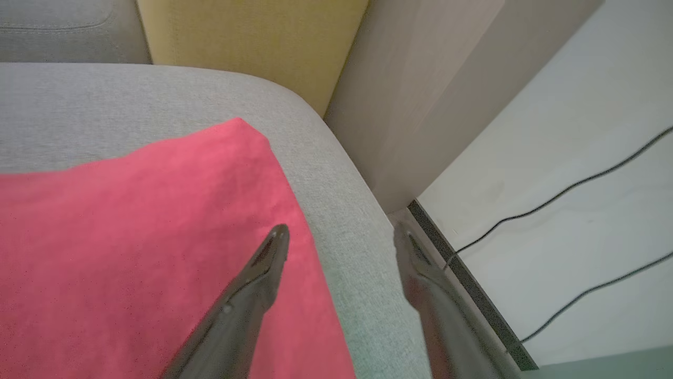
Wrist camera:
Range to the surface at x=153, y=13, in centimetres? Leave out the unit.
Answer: 32.1
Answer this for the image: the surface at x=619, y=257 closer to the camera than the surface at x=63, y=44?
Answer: No.
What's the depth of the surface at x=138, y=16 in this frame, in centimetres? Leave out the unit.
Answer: 37.2
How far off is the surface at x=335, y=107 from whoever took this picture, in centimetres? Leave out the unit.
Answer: 56.7
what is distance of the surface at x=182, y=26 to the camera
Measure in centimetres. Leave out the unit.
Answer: 31.4
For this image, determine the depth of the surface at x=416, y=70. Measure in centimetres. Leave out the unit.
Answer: 39.2
